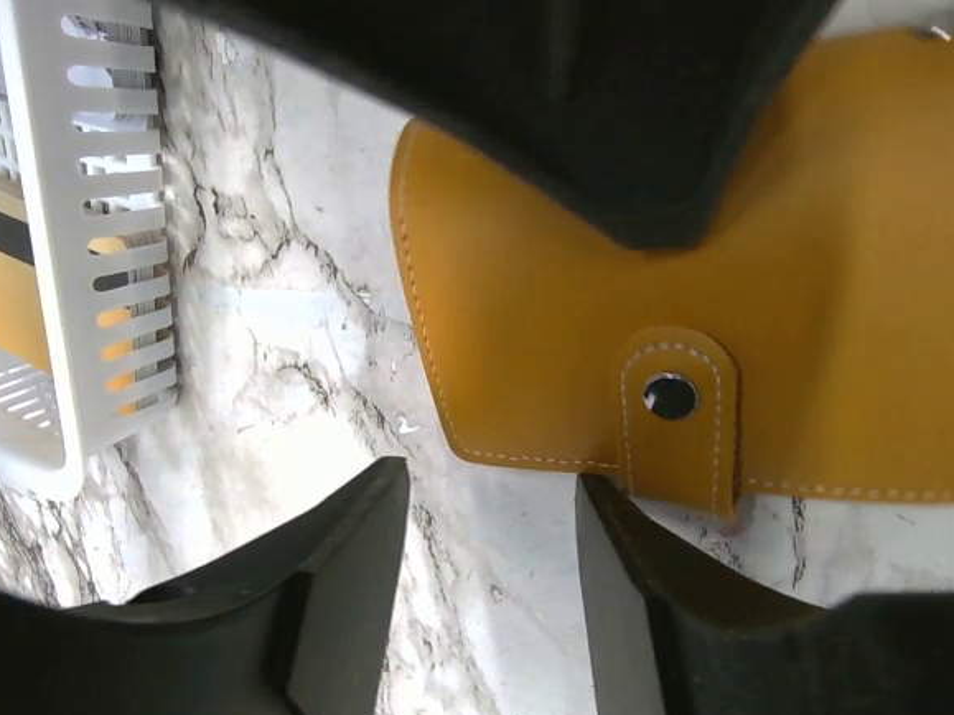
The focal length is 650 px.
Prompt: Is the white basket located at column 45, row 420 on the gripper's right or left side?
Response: left

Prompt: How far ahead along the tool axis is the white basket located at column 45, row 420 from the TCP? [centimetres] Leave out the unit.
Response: 4.3

